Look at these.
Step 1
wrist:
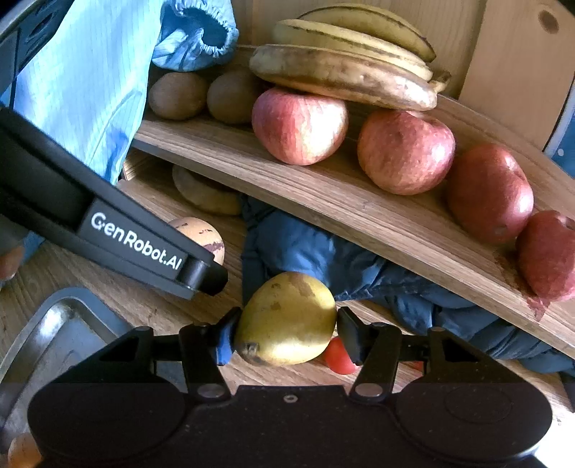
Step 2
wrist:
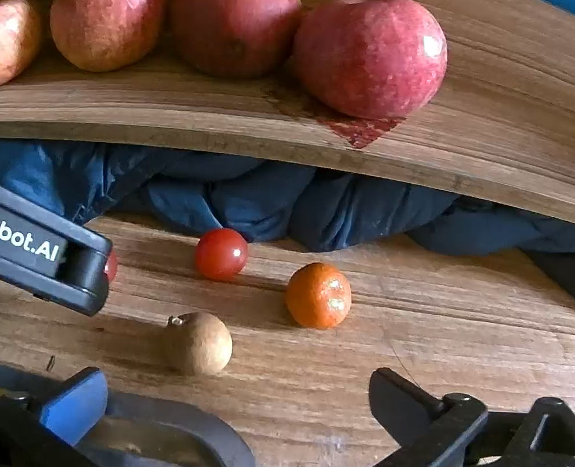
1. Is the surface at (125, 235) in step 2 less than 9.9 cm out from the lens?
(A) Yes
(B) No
B
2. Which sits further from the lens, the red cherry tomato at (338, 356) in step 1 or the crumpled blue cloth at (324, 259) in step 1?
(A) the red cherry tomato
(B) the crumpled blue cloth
B
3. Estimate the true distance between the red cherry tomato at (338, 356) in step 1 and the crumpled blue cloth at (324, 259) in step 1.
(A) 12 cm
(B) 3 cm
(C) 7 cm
C
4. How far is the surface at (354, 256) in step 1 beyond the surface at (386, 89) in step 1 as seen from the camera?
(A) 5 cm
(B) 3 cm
A
